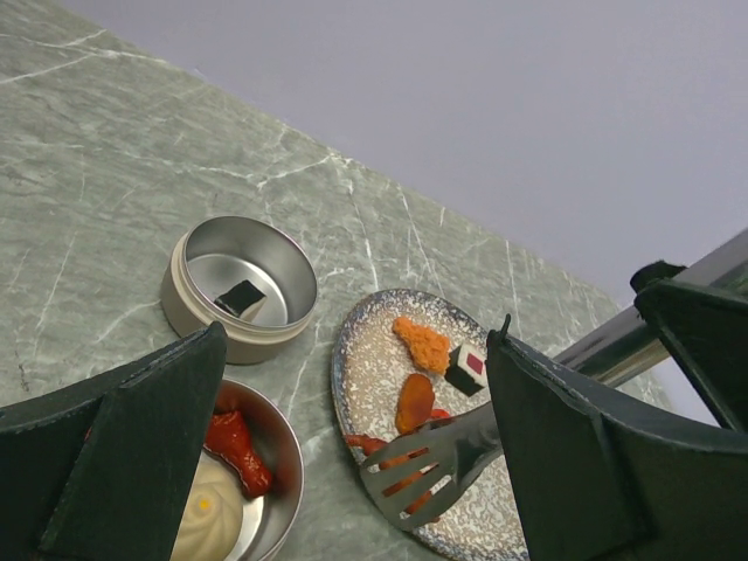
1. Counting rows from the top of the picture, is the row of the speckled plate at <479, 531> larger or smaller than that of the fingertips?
The row number is larger for the speckled plate at <479, 531>.
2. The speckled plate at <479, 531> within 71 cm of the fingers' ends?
Yes
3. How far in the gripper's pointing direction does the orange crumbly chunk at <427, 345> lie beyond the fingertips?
16.0 cm or so.
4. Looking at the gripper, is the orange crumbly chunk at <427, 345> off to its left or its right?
Right!
